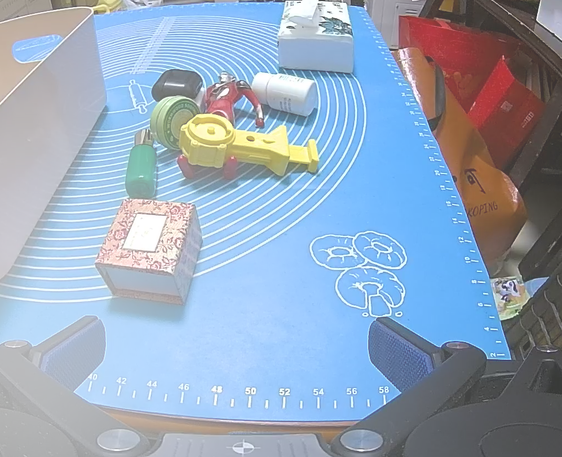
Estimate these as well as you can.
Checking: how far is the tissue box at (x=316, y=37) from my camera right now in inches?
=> 17.7
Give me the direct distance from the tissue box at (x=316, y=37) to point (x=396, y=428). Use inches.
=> 18.3
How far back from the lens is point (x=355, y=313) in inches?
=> 10.5
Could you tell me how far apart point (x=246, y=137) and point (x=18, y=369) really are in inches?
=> 11.6
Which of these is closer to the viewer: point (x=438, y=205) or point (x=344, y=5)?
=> point (x=438, y=205)
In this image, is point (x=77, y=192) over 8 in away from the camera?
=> Yep.
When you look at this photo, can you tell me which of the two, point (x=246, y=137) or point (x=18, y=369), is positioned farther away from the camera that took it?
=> point (x=246, y=137)
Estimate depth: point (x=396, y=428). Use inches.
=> 2.5
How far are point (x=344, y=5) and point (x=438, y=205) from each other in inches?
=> 14.0
